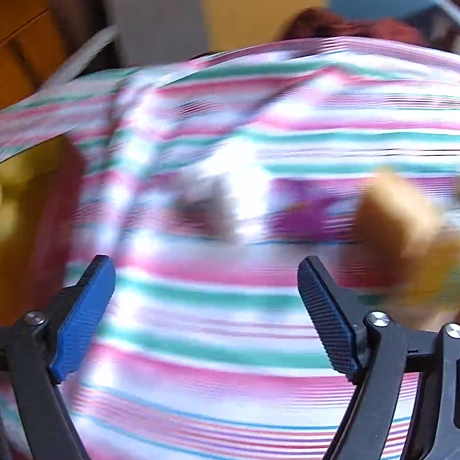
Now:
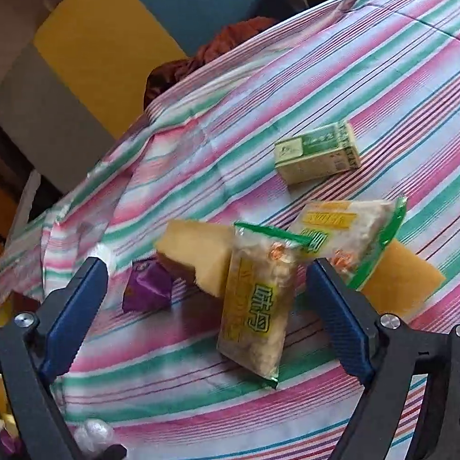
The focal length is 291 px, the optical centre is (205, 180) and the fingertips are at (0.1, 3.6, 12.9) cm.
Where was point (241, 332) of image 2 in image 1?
[421, 301]
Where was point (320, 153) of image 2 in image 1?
out of view
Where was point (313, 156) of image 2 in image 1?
out of view
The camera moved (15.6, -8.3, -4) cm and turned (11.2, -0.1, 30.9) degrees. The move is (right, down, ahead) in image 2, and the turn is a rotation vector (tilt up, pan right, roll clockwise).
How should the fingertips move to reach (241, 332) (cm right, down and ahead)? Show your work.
Same point in image 1: (421, 301)
Lens distortion: too large to triangulate
Depth ≈ 17.2 cm
Right of the camera ≈ 2.4 cm
Down from the camera ≈ 10.0 cm
Offset = (right, down, depth) − fingertips = (2.4, 10.0, 17.2) − (0.1, 3.6, 12.9) = (2.3, 6.4, 4.3) cm
Between the fingers? no
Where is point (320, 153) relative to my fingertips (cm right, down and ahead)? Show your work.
Same point in image 1: out of view, so can't triangulate
Depth ≈ 21.7 cm
Right of the camera ≈ 9.2 cm
Down from the camera ≈ -2.1 cm
Offset = (right, down, depth) − fingertips = (9.2, -2.1, 21.7) − (0.1, 3.6, 12.9) = (9.1, -5.7, 8.8) cm
Between the fingers? no
